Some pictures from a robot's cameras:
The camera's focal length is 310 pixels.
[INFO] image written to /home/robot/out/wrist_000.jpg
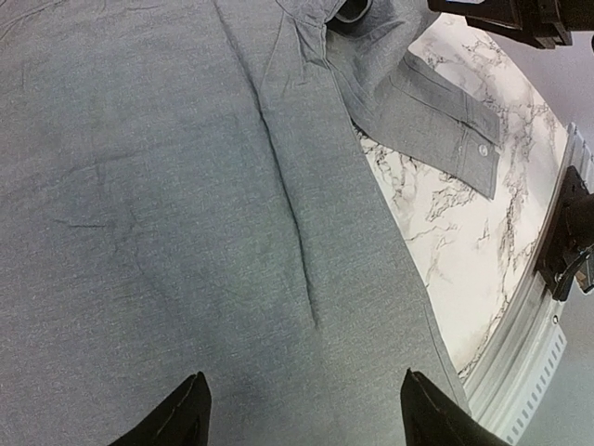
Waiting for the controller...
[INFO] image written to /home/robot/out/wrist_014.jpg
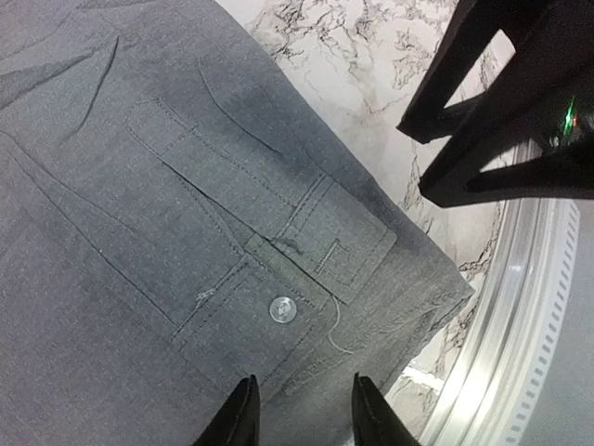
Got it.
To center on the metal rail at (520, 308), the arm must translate right.
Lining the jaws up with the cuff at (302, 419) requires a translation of 0.1 inches left and 2.4 inches down.
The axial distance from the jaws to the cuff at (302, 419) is 1.0 inches.
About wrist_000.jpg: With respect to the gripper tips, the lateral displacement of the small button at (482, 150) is 7.0 inches right.
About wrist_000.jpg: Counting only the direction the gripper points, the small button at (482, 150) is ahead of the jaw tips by 8.7 inches.
